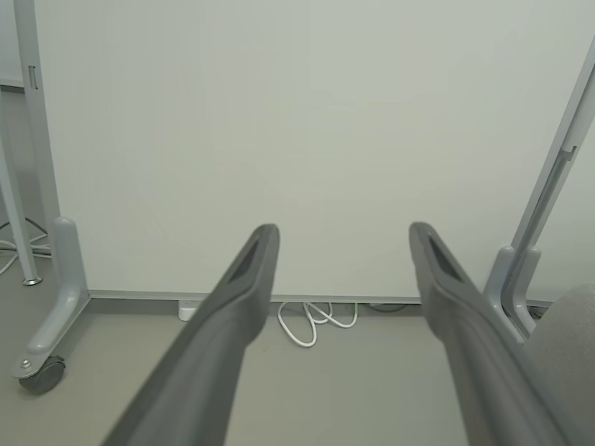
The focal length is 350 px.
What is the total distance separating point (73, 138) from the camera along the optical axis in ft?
2.14

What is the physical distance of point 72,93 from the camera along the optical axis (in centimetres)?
61.7

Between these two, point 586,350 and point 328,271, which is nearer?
point 586,350

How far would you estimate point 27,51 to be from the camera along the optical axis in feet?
1.92

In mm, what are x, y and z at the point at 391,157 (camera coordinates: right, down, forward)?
(187, -131, 676)

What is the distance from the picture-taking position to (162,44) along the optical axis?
58.2cm

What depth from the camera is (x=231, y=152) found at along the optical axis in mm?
666

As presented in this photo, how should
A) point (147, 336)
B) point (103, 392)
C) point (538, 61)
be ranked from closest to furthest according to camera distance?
point (538, 61) < point (103, 392) < point (147, 336)

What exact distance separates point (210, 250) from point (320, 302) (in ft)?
0.91

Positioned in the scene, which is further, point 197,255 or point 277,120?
point 197,255

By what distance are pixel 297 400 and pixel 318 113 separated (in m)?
0.54

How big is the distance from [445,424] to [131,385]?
585 millimetres

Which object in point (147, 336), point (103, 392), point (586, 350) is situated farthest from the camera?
point (147, 336)

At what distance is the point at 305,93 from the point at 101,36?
32.6cm

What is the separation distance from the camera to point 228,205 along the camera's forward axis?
0.72 metres

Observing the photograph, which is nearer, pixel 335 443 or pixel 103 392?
pixel 335 443

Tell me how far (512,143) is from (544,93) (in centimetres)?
11.4

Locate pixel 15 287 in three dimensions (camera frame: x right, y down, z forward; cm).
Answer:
(-64.8, 14.9, 90.3)

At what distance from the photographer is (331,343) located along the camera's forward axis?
0.81 m

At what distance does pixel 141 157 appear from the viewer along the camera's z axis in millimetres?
669

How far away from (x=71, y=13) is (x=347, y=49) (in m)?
0.43

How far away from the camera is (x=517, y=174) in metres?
0.70

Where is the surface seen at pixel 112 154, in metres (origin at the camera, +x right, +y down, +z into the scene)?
(-0.322, -0.121, 0.665)
